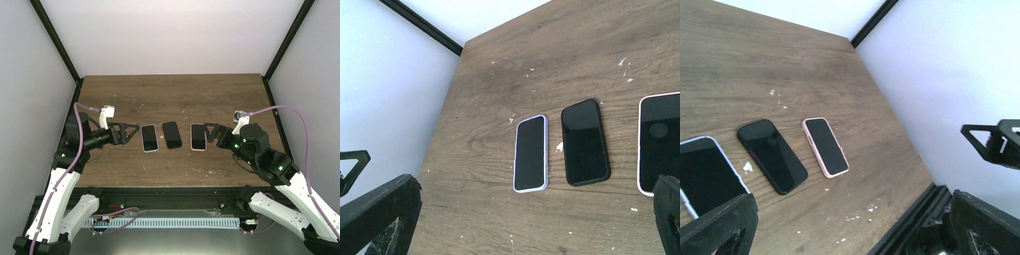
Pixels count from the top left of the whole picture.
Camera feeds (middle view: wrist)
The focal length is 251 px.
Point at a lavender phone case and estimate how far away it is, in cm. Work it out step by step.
Pixel: (532, 152)
Endpoints: (531, 117), (531, 191)
Size in the image = 191 - 117 = 74 px
True size ≈ 15.2 cm
Depth = focal length * true size / size in the image = 251 * 15.2 / 74 = 51.6 cm
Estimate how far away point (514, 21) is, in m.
0.80
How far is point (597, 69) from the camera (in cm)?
50.1
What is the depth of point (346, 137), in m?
0.67
